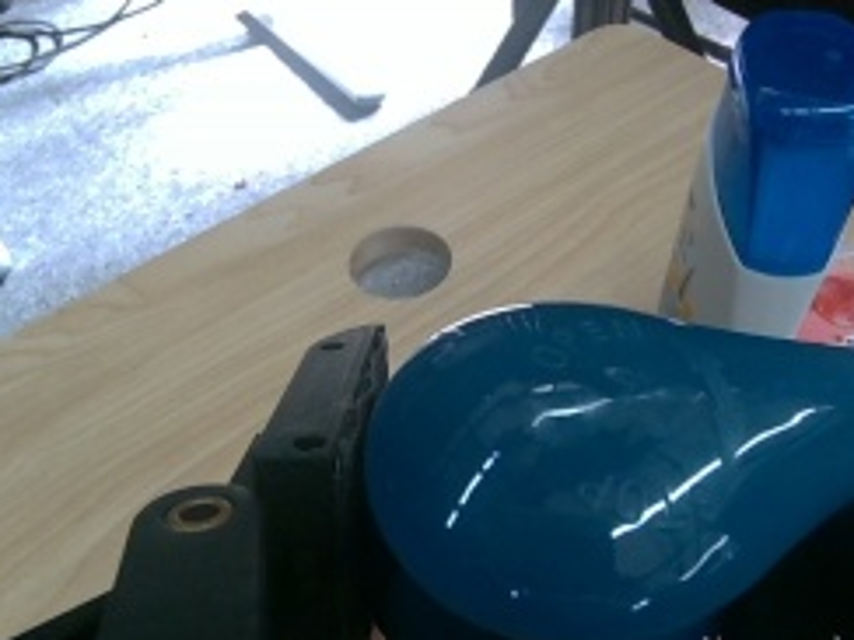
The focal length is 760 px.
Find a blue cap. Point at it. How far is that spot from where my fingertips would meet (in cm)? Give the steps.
Where the fingertips would meet: pixel (523, 415), depth ≈ 11.4 cm
Blue cap: pixel (806, 96), depth ≈ 16.0 cm
Ahead = object depth - fingertip depth = 16.0 - 11.4 = 4.6 cm
Right of the fingertips ≈ 6.4 cm
Down from the fingertips ≈ -6.4 cm
Straight-line distance = sqrt(ahead^2 + right^2 + down^2) = sqrt(4.6^2 + 6.4^2 + (-6.4)^2) = 10.2 cm
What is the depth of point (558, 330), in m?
0.083
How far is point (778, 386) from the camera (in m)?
0.077
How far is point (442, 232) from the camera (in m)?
0.383
